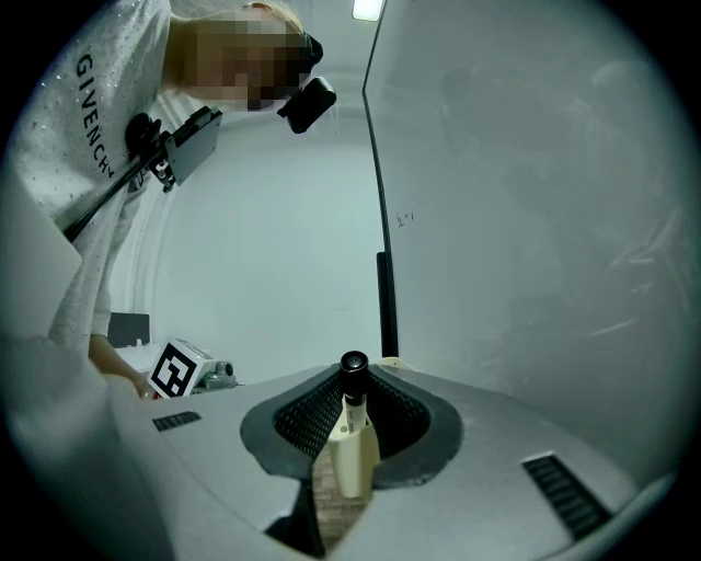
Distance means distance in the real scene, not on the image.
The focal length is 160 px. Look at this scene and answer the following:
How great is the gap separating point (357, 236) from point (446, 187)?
159.3cm

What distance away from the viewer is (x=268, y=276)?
1.537 m

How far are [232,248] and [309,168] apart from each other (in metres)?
1.322

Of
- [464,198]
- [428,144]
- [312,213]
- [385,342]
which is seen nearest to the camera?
[464,198]

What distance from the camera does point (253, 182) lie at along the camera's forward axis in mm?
1726

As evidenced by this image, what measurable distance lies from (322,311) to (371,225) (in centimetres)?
102.7

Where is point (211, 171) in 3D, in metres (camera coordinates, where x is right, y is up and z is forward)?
(-2.005, 1.553, 1.723)

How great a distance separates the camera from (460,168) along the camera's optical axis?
0.107 m

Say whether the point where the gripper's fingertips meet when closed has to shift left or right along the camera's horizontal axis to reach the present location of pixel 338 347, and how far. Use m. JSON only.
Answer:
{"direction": "left", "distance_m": 0.103}

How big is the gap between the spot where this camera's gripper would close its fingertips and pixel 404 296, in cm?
14.1

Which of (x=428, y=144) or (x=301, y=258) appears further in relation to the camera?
(x=301, y=258)

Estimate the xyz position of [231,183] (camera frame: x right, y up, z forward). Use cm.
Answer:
(-154.7, 123.9, 170.5)

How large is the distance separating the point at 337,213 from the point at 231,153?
1.995 metres

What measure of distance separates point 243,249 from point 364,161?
1.816 m

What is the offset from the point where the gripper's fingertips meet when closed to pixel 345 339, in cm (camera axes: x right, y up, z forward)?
(-4.2, -50.7, 138.1)

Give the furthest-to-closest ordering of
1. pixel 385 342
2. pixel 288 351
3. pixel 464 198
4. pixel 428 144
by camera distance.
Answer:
pixel 288 351
pixel 385 342
pixel 428 144
pixel 464 198

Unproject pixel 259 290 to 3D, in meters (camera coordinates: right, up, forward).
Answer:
(-0.901, -0.118, 1.507)

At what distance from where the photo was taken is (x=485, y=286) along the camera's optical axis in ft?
0.317

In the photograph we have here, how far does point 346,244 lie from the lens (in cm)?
165.3

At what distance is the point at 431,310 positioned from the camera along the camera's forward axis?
161 mm

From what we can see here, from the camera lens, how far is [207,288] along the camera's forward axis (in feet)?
4.800

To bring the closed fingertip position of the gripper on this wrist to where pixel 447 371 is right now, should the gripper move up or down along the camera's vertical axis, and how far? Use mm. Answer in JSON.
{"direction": "down", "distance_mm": 33}

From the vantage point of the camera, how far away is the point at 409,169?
18.8 centimetres

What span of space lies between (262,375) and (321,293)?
1.011 metres

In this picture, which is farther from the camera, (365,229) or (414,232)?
(365,229)

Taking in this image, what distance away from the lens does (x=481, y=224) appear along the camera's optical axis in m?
0.097
